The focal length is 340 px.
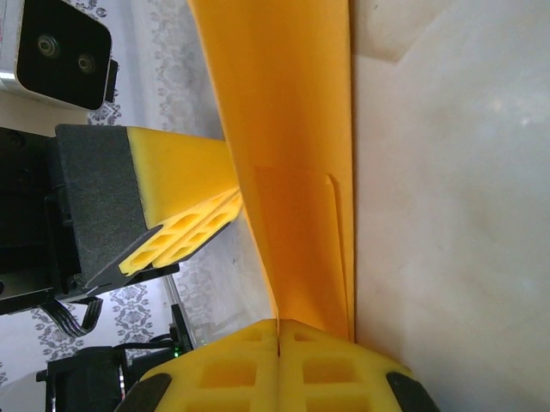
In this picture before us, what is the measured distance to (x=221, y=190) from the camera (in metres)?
0.113

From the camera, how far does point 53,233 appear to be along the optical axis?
128 mm

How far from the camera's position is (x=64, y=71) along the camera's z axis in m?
0.145

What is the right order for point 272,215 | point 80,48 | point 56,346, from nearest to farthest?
point 272,215 < point 80,48 < point 56,346

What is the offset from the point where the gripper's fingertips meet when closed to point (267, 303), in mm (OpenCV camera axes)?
(-4, 3, 44)

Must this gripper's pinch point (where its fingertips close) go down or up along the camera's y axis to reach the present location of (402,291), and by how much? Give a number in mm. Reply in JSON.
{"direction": "up", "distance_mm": 19}

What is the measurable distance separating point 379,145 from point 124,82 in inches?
23.29

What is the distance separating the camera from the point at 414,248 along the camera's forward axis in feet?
0.200

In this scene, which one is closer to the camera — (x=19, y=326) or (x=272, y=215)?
(x=272, y=215)

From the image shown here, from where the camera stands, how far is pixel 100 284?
117mm

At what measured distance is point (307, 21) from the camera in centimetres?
7.3

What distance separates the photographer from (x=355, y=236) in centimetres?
7.6

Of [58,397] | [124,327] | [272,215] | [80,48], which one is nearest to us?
[272,215]

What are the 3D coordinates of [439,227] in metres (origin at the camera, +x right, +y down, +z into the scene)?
(0.027, 0.003, 0.055)

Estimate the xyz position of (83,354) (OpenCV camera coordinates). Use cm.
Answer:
(-21.0, 15.9, 36.7)

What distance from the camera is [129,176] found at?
105mm

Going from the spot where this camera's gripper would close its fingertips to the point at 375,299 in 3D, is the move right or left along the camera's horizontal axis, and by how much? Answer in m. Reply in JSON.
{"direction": "right", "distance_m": 0.021}

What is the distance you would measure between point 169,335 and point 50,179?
39.3 centimetres

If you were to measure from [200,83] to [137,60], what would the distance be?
1.415 feet

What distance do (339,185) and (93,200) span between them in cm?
7.7

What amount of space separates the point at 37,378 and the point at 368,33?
0.428 metres

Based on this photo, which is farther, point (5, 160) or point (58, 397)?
point (58, 397)

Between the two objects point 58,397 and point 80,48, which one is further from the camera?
point 58,397

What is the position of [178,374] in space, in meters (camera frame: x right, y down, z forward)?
(-0.018, 0.031, 0.064)

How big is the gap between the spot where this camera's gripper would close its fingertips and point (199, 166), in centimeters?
5.9

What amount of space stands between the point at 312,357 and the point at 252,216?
0.128ft

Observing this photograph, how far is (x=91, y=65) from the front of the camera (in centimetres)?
15.5
